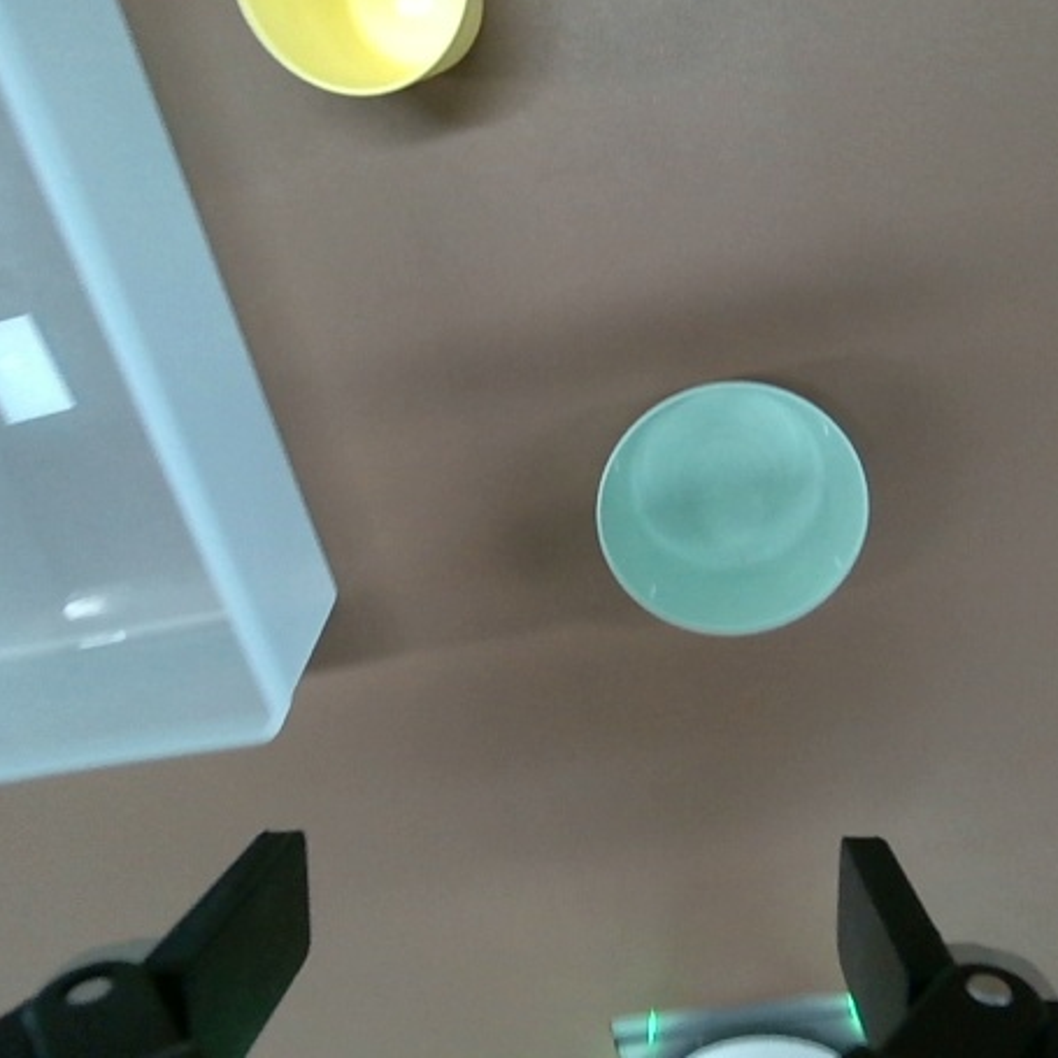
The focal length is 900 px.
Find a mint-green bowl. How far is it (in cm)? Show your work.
Pixel: (733, 501)
Opposite edges: (598, 508), (868, 508)
Apparent size = 868 - 598 = 270 px
True size ≈ 12.3 cm
Depth = focal length × true size / apparent size = 900 × 12.3 / 270 = 41.0 cm
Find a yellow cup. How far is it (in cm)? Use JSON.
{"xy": [361, 17], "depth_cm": 35.8}
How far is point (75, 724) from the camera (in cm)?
41.5
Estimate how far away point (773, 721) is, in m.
0.489
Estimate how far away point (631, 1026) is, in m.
0.586
